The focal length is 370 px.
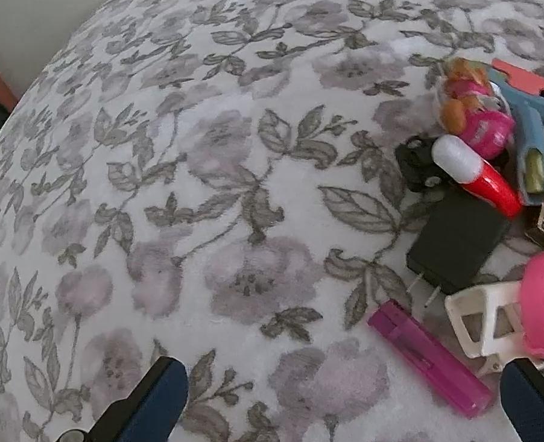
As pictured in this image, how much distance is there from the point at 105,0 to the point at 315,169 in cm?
74.4

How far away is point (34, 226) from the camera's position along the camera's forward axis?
0.34 metres

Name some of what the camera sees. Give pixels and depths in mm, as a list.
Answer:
- purple lighter (428,359): 170 mm

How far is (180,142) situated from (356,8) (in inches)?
9.09

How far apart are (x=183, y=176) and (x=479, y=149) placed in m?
0.22

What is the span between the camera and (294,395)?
19.1cm

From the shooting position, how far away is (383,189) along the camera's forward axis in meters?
0.23

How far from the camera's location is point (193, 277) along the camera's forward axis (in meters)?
0.25

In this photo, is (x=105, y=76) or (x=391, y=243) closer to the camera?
(x=391, y=243)

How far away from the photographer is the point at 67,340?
0.842 ft

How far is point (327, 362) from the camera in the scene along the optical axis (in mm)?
194

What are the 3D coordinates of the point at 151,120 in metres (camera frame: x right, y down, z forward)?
(-0.120, -0.098, 0.341)

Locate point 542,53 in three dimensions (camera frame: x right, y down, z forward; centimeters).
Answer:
(24.0, -16.6, 25.1)

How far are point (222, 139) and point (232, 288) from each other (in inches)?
5.03

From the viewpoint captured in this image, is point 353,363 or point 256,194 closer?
point 353,363

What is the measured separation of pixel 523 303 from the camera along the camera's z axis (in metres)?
0.14

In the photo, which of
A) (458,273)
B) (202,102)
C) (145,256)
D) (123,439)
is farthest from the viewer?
(202,102)

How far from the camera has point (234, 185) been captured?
0.890ft
